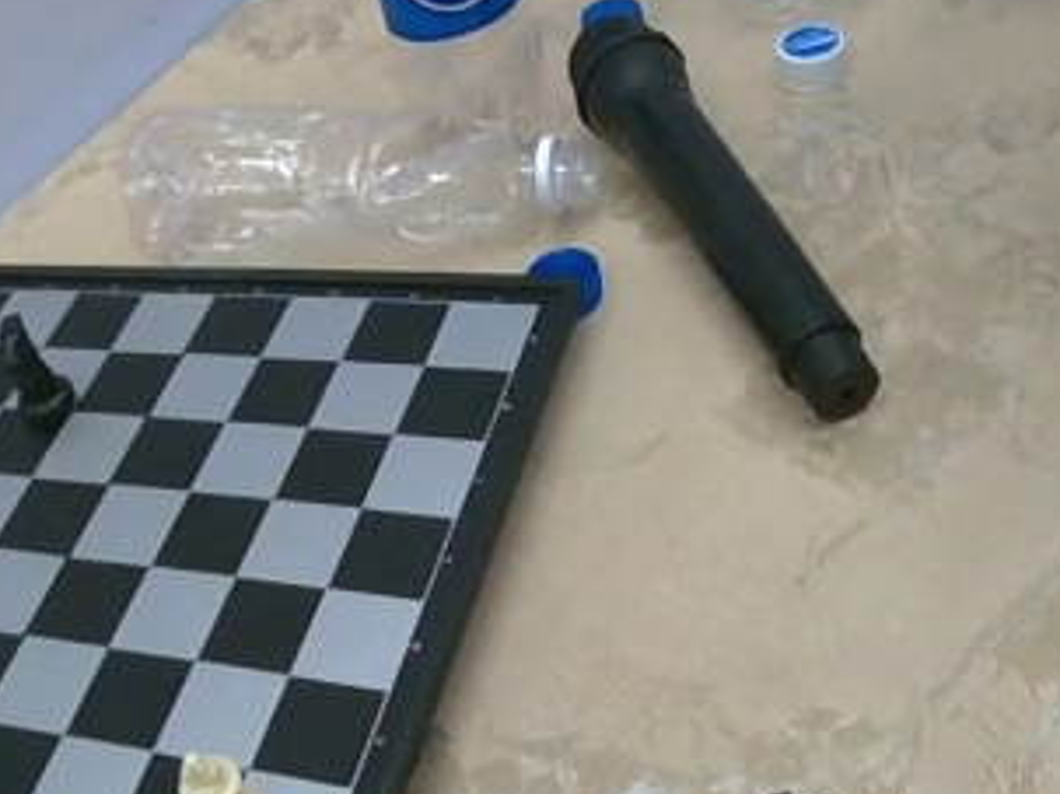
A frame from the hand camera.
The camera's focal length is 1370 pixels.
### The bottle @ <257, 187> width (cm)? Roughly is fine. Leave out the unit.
6

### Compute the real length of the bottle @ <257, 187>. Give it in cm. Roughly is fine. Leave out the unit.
21

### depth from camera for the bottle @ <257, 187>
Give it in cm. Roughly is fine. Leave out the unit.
60

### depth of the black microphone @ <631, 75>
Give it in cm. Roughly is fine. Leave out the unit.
56

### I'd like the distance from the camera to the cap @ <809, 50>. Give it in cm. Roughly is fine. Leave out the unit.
59

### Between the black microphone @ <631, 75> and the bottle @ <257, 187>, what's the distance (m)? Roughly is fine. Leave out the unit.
0.17

